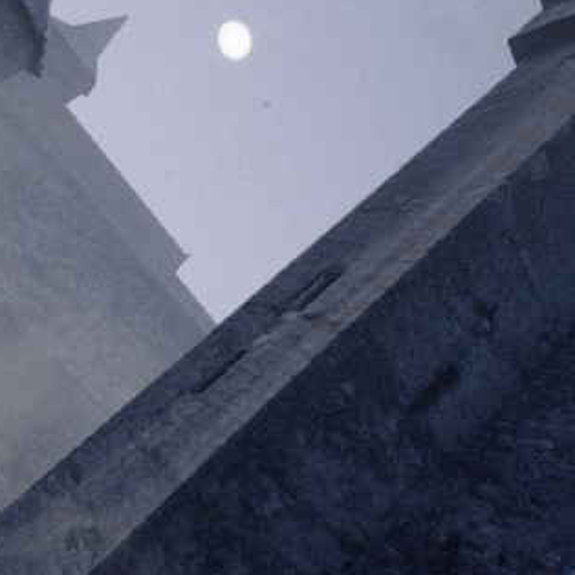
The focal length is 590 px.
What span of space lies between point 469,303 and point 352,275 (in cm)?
151

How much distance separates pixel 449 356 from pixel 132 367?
22398mm

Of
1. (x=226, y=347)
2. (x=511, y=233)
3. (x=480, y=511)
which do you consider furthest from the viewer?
(x=226, y=347)

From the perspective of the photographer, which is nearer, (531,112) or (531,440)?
(531,440)

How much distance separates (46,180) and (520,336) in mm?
26007

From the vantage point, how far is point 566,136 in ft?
24.7

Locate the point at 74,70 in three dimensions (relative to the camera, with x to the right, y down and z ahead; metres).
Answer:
(-12.97, -12.91, 40.69)

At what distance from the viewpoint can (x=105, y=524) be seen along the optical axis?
5862 mm

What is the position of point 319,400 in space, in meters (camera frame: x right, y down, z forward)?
(0.35, 1.23, 6.19)

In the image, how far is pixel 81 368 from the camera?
81.4 ft

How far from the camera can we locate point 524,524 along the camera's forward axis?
5.65 m

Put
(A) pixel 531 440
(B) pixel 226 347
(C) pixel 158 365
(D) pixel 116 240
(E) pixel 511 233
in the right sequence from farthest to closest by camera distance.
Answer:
(D) pixel 116 240 > (C) pixel 158 365 > (B) pixel 226 347 > (E) pixel 511 233 > (A) pixel 531 440

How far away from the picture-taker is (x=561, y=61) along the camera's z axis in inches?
389

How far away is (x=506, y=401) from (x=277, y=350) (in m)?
3.11

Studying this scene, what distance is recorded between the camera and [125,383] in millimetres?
26383

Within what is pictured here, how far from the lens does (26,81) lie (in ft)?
131

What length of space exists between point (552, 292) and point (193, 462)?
510 cm

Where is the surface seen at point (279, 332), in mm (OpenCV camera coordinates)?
(-87, 604, 7414)

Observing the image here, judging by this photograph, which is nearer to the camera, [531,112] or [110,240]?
[531,112]

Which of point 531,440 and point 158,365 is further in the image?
point 158,365

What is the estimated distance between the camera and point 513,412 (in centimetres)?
724

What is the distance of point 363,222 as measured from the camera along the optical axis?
29.9 ft

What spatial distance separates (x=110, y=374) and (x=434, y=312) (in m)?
21.6
